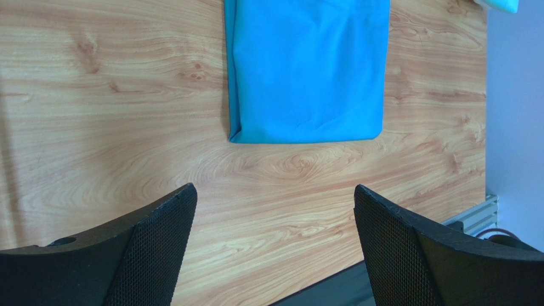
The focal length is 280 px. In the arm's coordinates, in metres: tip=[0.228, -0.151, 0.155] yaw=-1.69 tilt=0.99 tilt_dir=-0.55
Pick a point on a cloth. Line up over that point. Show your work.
Cloth: at (307, 45)
Spot straight below the gripper: (193, 171)
Gap right in the picture: about 0.123 m
Gap up in the picture: about 0.146 m
Picture right, in the arm's axes = (cos(yaw), sin(yaw)) = (cos(-1.69), sin(-1.69)) = (-0.119, -0.993)
Picture up, in the arm's axes = (-sin(yaw), cos(yaw)) = (0.993, -0.119)
Move = gap right * picture right + gap up * picture up = 0.123 * (-0.119, -0.993) + 0.146 * (0.993, -0.119) = (0.130, -0.140) m
Goal = tip + move = (0.228, -0.151) + (0.130, -0.140) = (0.358, -0.291) m
Length of the move = sqrt(0.130^2 + (-0.140)^2) = 0.191 m
Lined up before the move (within 0.02 m)? 0.191 >= 0.02, so no
